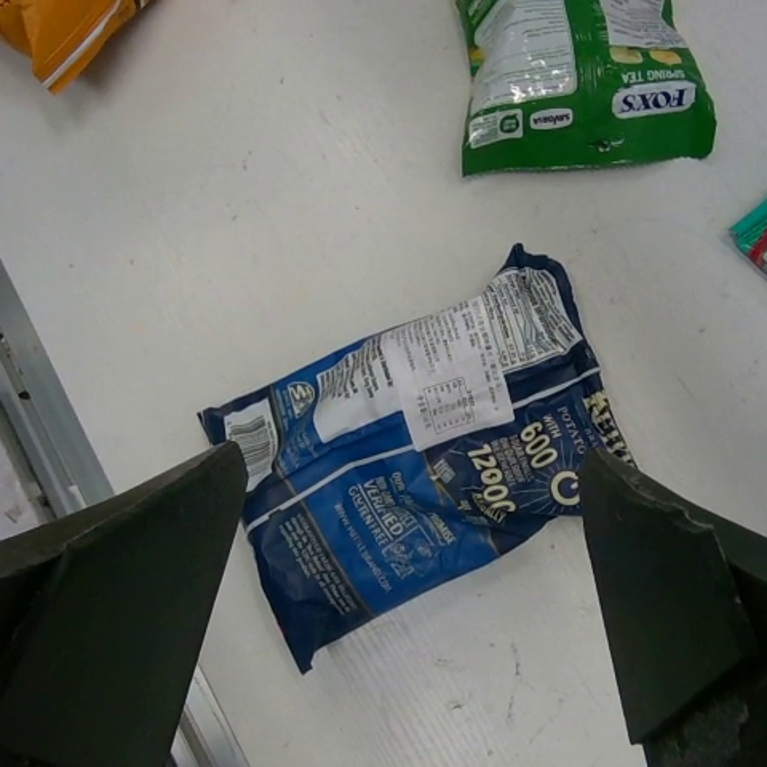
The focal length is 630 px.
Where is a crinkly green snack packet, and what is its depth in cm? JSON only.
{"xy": [584, 83], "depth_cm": 31.6}
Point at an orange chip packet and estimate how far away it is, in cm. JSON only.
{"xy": [61, 32], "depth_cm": 34.2}
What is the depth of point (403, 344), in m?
0.294
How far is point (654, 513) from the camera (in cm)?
10.1
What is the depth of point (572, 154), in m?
0.334
